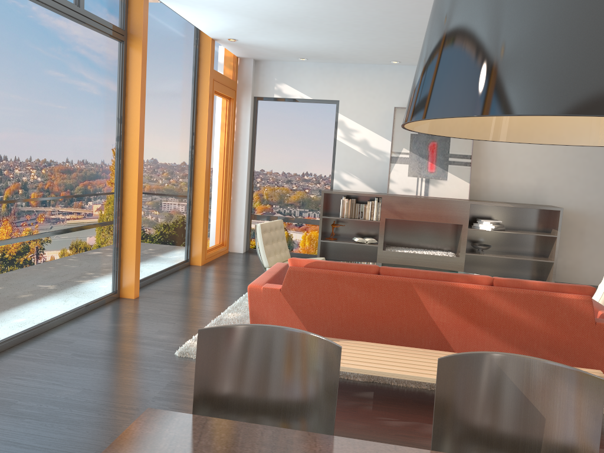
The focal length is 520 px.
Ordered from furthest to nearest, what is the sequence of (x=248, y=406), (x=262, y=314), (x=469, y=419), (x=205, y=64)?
(x=205, y=64) > (x=262, y=314) > (x=248, y=406) > (x=469, y=419)

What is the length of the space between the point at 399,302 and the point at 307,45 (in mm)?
4686

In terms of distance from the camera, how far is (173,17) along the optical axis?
6340mm

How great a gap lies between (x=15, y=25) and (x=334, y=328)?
318cm

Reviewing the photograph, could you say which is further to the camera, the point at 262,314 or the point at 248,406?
the point at 262,314

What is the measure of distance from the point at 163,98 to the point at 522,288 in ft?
15.0

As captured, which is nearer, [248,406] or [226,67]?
[248,406]

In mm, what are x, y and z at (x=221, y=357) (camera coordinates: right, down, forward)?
(-271, 458, 1762)

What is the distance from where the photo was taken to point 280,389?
5.83ft

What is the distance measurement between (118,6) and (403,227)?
15.4ft

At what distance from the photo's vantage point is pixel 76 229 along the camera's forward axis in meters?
4.73

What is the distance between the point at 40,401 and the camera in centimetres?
316

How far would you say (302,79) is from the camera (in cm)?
837

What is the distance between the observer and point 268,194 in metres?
8.72

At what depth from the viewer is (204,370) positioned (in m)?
1.73

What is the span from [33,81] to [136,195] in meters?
1.64

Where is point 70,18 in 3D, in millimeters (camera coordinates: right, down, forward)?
(-1935, -1700, 4372)

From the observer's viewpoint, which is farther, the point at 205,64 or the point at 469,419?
the point at 205,64

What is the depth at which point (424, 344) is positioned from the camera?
3.66m

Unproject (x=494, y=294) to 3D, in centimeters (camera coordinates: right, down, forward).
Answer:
(127, 48, 346)

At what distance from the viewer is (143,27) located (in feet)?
17.1

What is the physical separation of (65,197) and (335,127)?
4.83 m

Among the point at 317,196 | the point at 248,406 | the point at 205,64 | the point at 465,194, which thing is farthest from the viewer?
the point at 317,196
